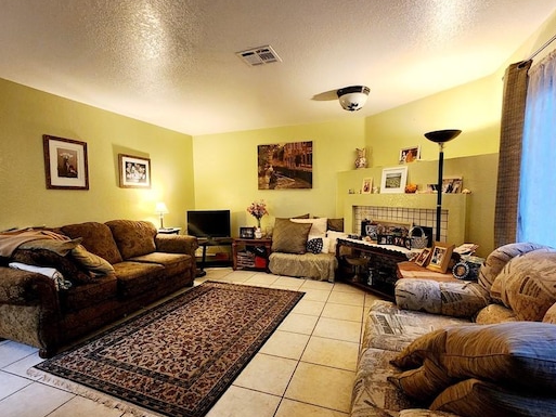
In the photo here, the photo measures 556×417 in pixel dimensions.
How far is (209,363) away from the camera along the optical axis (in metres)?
1.98

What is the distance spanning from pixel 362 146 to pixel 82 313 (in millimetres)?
4042

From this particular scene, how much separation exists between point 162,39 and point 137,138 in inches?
92.8

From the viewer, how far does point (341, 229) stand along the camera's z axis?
444cm

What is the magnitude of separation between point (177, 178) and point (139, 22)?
3210 mm

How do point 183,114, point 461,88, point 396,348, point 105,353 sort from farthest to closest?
point 183,114, point 461,88, point 105,353, point 396,348

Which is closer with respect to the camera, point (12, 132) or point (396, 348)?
point (396, 348)

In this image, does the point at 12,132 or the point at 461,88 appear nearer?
the point at 12,132

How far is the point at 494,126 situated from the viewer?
9.20 ft

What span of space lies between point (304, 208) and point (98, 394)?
3.69 m

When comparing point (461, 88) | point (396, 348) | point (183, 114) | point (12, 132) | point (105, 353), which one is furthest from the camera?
point (183, 114)

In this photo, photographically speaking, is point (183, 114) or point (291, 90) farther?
point (183, 114)

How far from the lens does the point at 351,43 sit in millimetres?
2242

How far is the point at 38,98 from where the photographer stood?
2850 millimetres

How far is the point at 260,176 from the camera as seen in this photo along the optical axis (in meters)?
4.93

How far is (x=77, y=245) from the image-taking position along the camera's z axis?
93.4 inches

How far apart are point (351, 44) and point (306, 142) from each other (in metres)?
2.41

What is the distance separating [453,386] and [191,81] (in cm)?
304

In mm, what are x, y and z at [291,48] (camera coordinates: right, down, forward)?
(95, -1244, 2265)

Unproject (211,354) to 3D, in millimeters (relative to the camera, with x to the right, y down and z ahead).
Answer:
(-512, 1129, 2087)

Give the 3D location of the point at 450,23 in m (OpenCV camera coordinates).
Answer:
(1.17, -1.26, 2.03)

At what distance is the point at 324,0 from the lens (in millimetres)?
1741

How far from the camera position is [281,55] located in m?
2.37
